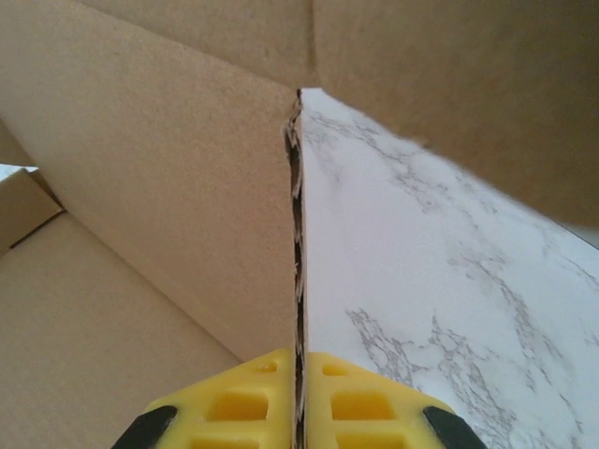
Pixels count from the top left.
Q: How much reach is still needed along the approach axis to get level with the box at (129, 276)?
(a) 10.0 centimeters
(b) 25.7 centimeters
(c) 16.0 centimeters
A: c
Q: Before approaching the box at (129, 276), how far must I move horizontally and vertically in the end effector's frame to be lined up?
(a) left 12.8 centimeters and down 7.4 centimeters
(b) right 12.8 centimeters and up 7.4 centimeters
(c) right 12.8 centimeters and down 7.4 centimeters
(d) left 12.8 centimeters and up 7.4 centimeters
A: a
